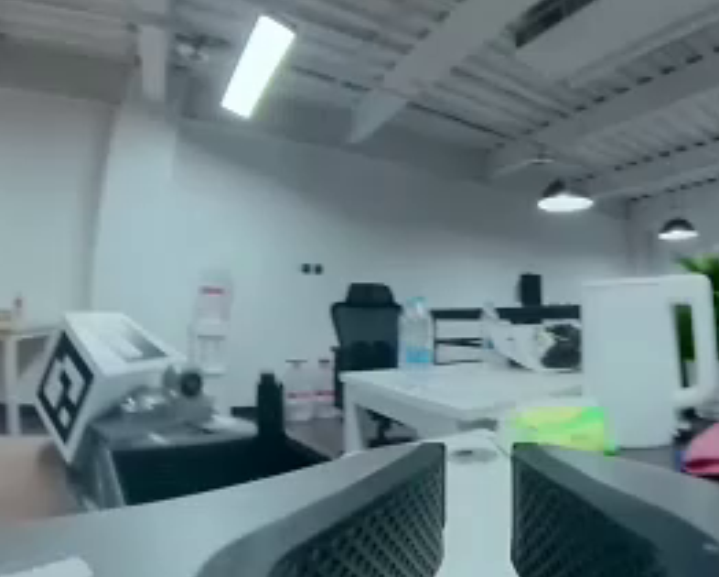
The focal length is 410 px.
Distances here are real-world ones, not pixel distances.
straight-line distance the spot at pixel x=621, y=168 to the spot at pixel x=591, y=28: 270 centimetres.
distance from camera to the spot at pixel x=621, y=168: 412 centimetres.
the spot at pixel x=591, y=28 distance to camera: 201 centimetres.
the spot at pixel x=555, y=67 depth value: 248 centimetres.
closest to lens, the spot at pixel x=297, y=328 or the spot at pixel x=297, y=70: The spot at pixel x=297, y=70.
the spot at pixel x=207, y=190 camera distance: 364 centimetres.
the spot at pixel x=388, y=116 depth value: 343 centimetres.
